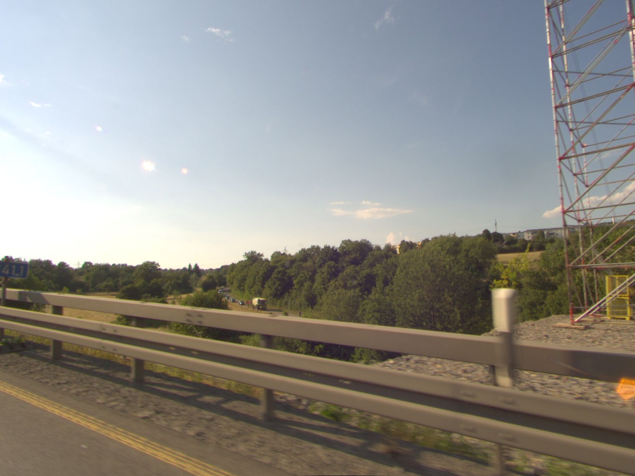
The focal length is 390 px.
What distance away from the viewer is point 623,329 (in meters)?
13.6

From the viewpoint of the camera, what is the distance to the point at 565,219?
14.3 metres

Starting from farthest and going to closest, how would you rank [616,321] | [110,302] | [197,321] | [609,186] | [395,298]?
1. [197,321]
2. [395,298]
3. [609,186]
4. [616,321]
5. [110,302]

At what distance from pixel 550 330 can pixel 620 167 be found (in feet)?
25.6

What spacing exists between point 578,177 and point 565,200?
3.59 m

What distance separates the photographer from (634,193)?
1777 cm

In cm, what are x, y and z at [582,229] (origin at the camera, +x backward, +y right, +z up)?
(-1654, 1169, 37)

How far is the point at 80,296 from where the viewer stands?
5.45 meters

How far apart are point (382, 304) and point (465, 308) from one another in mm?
6971

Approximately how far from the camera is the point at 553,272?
74.5 metres

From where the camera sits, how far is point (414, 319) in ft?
97.8

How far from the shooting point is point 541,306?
69.1 meters

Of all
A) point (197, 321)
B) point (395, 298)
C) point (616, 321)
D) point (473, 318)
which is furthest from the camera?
point (197, 321)

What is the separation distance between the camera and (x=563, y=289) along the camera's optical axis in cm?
6663

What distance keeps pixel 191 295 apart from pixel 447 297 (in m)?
49.1

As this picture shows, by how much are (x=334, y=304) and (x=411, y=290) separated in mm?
15437

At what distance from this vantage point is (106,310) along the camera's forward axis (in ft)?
16.3

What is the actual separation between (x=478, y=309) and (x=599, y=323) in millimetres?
13192

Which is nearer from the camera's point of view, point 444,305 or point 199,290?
point 444,305

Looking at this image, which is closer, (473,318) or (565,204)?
(565,204)

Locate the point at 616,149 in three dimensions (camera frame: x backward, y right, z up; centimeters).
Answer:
(-1341, 1071, 305)

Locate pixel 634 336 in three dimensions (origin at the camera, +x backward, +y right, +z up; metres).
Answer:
(-12.13, 10.41, -3.10)

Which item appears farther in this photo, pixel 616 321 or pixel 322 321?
pixel 322 321
